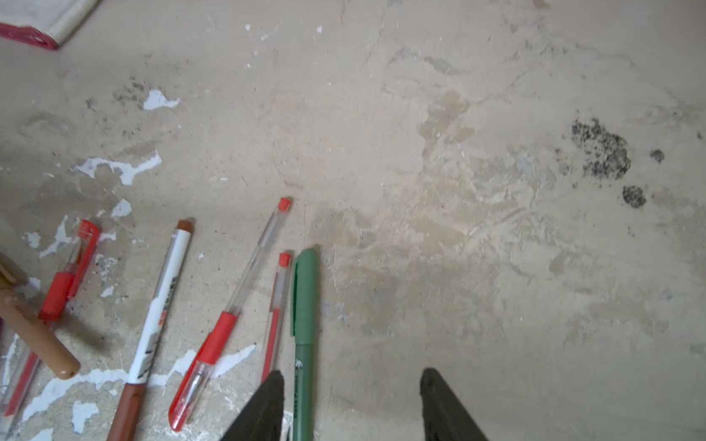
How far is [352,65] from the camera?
0.269 m

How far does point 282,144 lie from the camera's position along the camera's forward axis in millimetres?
238

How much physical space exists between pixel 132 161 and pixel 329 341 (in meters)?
0.208

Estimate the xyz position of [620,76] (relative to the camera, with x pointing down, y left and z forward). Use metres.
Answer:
(-0.126, -0.251, 0.273)

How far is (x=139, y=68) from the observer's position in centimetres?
26.2

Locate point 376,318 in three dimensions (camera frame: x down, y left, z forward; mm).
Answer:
(63, -16, 192)

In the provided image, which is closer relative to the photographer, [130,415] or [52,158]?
[130,415]

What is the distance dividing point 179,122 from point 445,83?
0.238m

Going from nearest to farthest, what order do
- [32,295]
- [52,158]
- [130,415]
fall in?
1. [130,415]
2. [32,295]
3. [52,158]

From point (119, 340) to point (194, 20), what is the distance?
28.0 centimetres

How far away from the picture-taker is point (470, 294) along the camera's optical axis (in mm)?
199

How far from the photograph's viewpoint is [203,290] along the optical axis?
7.70 inches

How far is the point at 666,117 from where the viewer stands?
25.7cm

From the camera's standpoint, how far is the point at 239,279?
0.650ft

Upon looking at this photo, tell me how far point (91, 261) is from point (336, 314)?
0.591 feet

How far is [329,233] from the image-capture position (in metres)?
0.212

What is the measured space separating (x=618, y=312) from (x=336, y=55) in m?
0.297

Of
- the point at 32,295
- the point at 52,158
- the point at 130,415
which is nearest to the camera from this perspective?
the point at 130,415

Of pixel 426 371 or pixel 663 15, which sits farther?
pixel 663 15

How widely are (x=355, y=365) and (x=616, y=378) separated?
16.9 centimetres

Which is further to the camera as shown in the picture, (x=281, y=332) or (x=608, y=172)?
(x=608, y=172)

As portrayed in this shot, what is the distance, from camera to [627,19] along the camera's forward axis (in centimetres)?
30.1

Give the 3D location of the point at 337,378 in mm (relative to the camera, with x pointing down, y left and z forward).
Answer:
(95, 10, 179)
